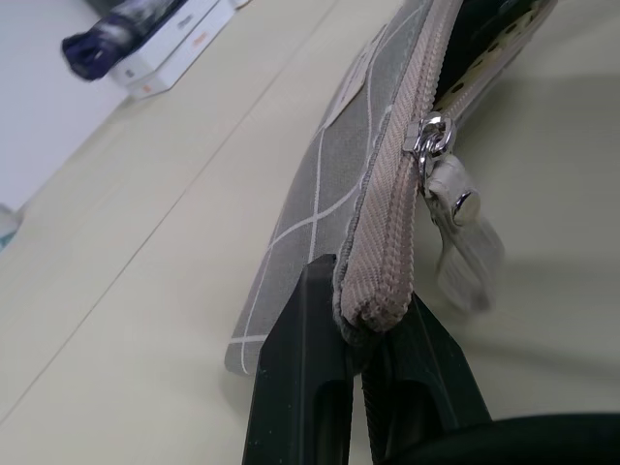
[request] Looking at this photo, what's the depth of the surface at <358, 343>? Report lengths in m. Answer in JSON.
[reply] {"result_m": 0.065}
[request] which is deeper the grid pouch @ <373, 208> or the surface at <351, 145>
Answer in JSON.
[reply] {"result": "surface at <351, 145>"}
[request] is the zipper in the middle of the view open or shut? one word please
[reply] open
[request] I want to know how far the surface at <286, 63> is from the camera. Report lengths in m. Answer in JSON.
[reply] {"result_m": 0.321}
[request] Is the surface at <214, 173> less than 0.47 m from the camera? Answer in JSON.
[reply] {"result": true}
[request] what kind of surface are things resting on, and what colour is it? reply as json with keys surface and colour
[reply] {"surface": "smooth flat surface with a thin seam line", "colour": "cream"}
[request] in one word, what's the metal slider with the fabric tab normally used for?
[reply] zipping
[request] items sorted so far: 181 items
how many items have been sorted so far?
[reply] 181 items so far
